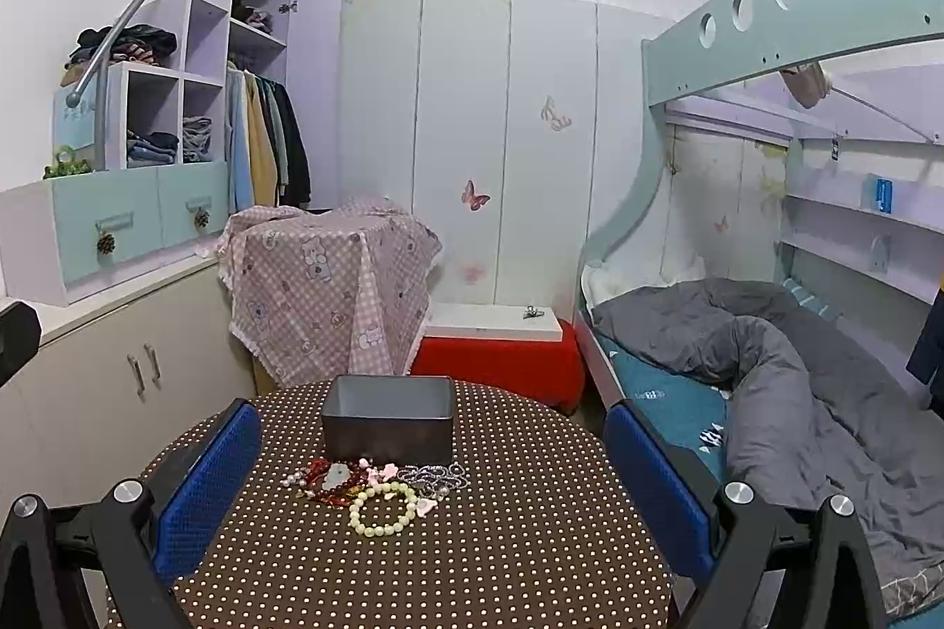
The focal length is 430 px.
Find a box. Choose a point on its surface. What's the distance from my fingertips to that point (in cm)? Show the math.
Where the fingertips would meet: at (434, 402), depth ≈ 12.9 cm
Box: at (388, 422), depth ≈ 42.5 cm
Forward = object depth - fingertip depth = 42.5 - 12.9 = 29.6 cm
Right of the fingertips ≈ -4.5 cm
Down from the fingertips ≈ 10.6 cm
Distance = sqrt(forward^2 + right^2 + down^2) = sqrt(29.6^2 + (-4.5)^2 + 10.6^2) = 31.8 cm
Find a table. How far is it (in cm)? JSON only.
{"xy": [433, 608], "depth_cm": 26.1}
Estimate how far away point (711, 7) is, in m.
0.894
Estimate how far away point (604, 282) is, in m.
1.709
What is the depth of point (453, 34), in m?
1.628
